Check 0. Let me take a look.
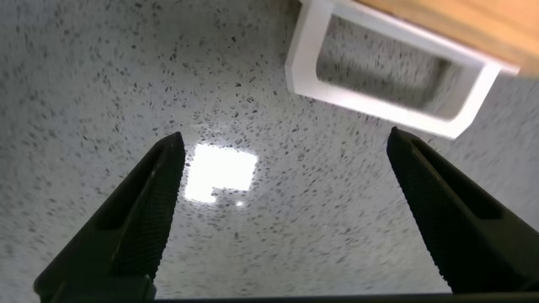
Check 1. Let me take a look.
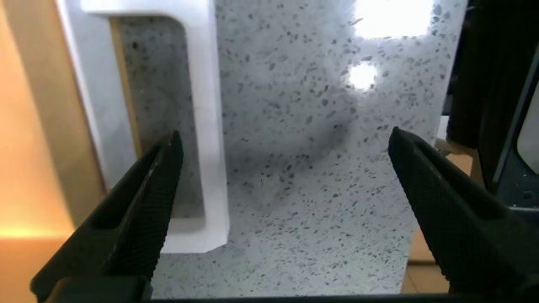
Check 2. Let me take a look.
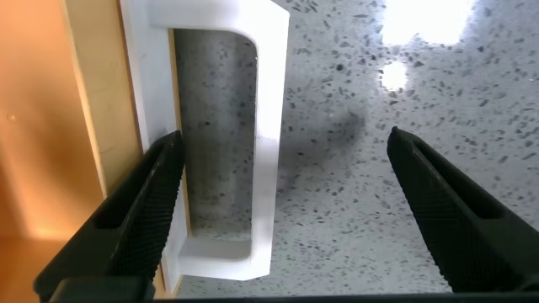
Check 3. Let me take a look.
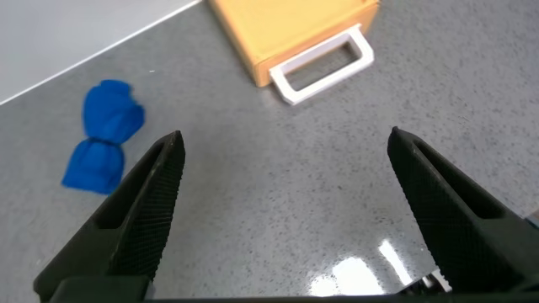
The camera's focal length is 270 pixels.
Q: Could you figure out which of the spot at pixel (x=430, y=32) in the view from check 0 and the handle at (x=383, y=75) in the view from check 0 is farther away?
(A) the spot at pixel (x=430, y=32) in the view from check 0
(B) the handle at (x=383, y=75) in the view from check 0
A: (B) the handle at (x=383, y=75) in the view from check 0
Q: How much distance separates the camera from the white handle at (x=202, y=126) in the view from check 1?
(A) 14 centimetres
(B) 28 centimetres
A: (A) 14 centimetres
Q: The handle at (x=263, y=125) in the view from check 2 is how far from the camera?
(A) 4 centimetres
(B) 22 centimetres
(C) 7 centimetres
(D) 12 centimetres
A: (D) 12 centimetres
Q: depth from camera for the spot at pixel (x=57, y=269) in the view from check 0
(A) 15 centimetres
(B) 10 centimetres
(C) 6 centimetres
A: (C) 6 centimetres
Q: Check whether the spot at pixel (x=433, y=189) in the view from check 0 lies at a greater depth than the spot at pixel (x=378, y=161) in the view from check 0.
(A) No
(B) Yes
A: (A) No
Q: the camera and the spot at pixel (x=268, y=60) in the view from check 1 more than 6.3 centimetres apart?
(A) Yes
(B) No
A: (A) Yes
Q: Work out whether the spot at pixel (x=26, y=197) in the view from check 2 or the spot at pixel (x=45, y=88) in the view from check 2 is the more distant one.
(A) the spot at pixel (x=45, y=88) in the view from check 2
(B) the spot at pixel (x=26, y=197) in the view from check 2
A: (B) the spot at pixel (x=26, y=197) in the view from check 2
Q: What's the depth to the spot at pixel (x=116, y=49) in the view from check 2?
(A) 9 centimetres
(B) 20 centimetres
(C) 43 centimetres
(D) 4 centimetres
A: (A) 9 centimetres
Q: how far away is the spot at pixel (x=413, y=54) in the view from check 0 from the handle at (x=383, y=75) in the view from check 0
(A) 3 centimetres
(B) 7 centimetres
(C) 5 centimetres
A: (A) 3 centimetres
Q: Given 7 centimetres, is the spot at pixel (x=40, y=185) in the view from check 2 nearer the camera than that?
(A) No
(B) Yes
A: (A) No
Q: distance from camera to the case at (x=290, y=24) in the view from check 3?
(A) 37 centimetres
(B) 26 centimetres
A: (A) 37 centimetres
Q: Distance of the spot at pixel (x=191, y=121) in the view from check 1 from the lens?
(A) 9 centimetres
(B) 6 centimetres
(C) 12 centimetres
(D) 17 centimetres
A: (D) 17 centimetres
